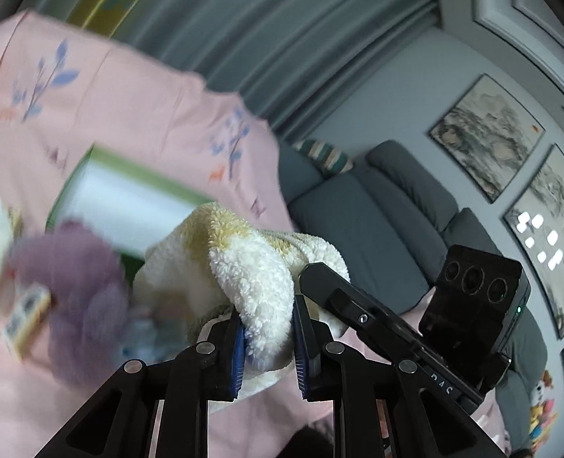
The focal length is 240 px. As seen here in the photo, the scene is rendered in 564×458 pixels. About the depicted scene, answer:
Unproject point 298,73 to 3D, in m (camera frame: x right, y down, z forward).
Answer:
(0.098, -0.831, 1.099)

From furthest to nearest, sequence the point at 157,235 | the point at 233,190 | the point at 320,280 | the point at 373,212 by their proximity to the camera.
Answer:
the point at 373,212 → the point at 233,190 → the point at 157,235 → the point at 320,280

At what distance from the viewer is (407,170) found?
1.07 metres

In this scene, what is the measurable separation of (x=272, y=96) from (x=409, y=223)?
939mm

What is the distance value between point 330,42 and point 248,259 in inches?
55.85

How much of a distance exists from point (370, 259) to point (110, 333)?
0.90m

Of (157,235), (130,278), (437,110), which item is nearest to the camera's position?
(130,278)

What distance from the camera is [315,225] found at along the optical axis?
0.97m

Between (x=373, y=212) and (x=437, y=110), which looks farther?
(x=437, y=110)

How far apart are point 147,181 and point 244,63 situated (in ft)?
2.93

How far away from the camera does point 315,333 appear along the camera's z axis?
0.293ft

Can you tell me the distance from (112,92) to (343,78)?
1293mm

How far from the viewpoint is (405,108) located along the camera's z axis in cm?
123.2

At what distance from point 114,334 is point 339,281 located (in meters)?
0.18

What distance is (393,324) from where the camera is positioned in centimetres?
10.0

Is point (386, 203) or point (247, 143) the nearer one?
point (247, 143)

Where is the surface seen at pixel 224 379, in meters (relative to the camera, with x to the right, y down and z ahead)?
(-0.018, 0.049, 0.066)

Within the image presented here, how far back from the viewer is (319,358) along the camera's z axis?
7.4cm

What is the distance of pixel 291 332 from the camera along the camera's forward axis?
0.10 meters

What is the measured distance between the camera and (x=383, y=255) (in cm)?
91.5

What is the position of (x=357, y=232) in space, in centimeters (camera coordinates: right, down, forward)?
(30.5, 1.3, 94.5)

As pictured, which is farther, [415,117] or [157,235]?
[415,117]

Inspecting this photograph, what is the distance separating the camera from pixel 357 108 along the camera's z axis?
139.2 cm
